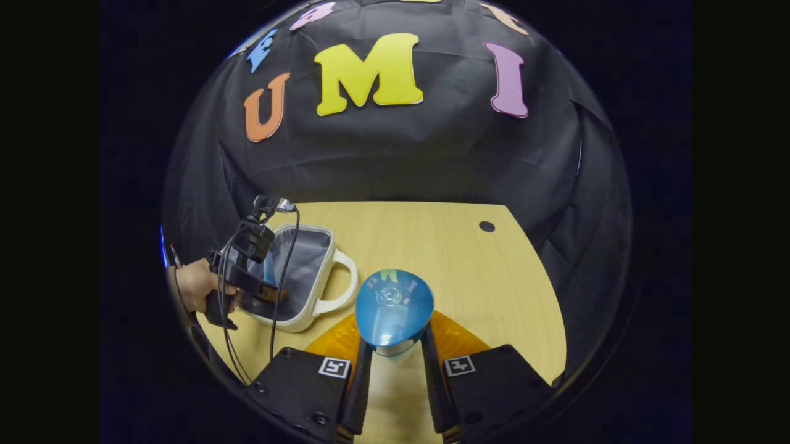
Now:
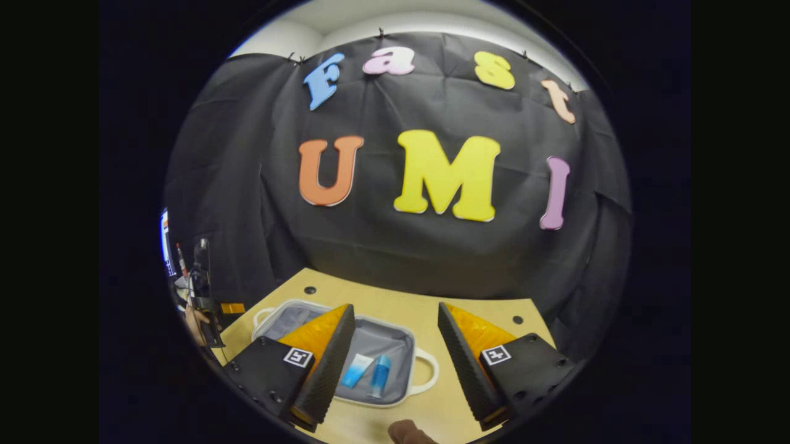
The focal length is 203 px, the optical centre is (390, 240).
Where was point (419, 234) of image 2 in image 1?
[345, 132]
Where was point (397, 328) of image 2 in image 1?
[321, 231]
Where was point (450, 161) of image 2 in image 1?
[363, 58]
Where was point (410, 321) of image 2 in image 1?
[342, 228]
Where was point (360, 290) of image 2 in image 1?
[300, 206]
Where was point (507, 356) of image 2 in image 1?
on the gripper
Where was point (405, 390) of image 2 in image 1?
[313, 295]
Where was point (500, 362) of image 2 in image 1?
on the gripper
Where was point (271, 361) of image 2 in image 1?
on the gripper
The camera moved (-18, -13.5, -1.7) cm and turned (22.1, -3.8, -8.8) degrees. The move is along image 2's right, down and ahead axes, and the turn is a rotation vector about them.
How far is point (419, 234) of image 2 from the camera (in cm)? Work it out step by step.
In image 1: (345, 132)
Lens distortion: too large to triangulate
Estimated depth ≈ 70.8 cm
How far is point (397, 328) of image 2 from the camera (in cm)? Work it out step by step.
In image 1: (321, 231)
Lens distortion: too large to triangulate
Estimated depth ≈ 51.3 cm
